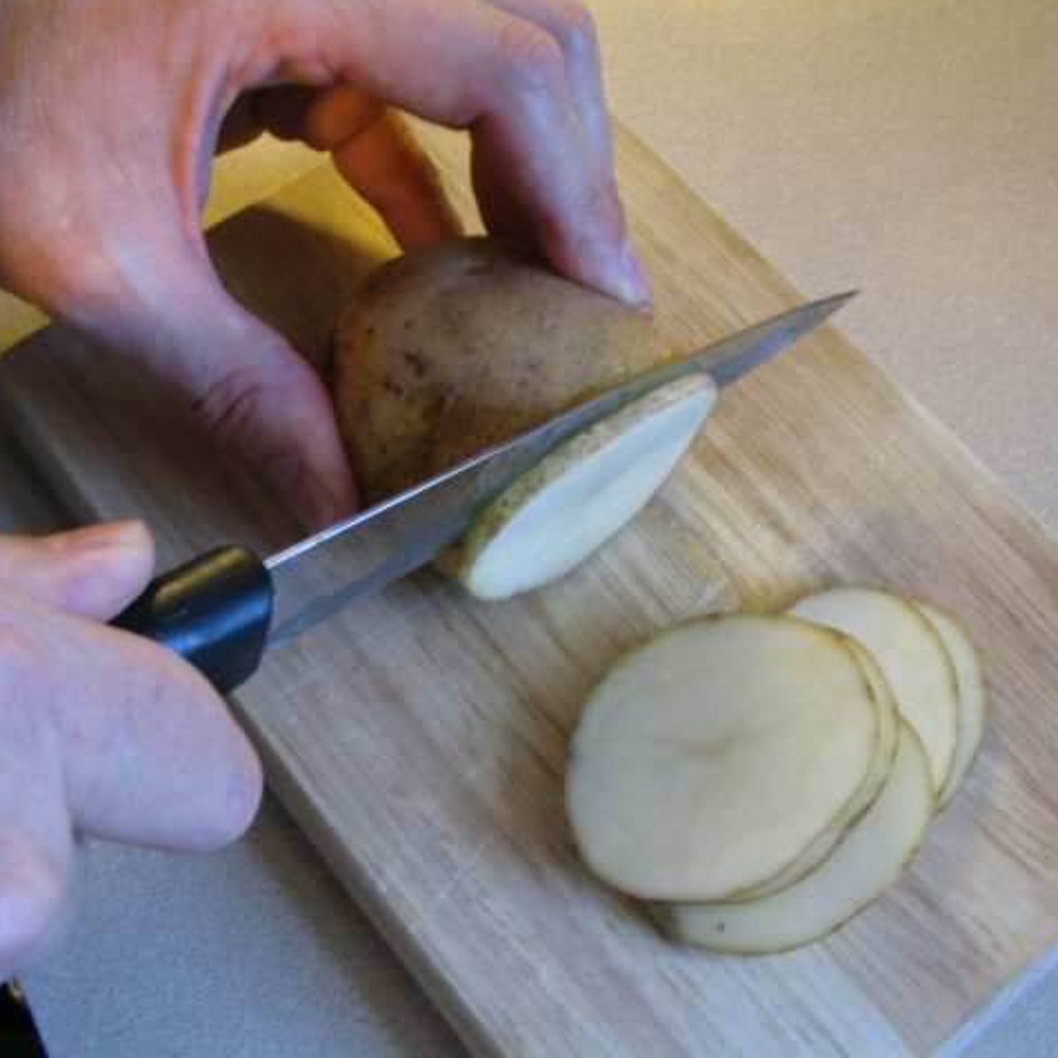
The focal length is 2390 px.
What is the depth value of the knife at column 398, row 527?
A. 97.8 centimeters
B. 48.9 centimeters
B
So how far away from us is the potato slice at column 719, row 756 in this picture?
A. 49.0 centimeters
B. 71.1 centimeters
A
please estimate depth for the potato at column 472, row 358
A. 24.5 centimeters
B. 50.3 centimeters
B
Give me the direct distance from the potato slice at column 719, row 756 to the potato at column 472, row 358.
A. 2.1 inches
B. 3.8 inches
B
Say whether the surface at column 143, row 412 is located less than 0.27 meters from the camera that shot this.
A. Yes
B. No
B
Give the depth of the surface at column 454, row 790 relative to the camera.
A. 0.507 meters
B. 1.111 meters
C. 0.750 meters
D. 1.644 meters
A
